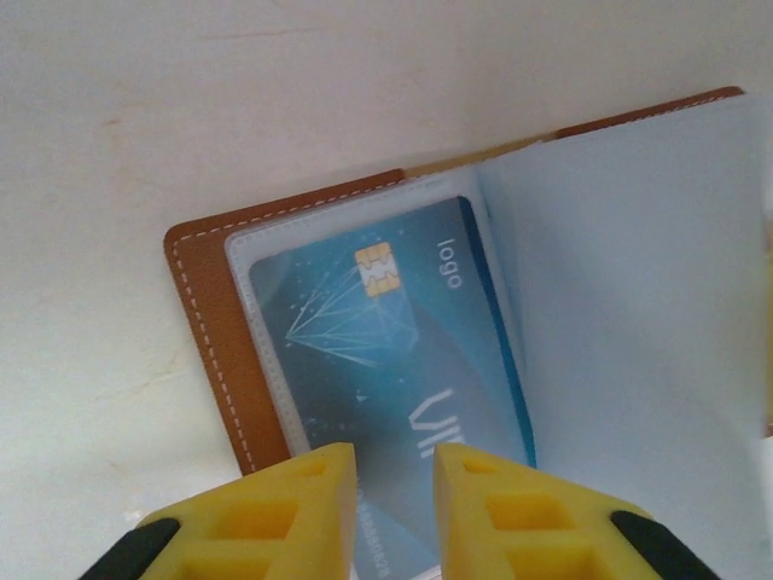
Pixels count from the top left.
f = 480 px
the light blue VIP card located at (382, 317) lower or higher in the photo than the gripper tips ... higher
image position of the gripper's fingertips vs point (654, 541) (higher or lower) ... higher
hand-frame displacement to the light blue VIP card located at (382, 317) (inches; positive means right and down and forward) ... (-0.1, -0.7, 1.1)
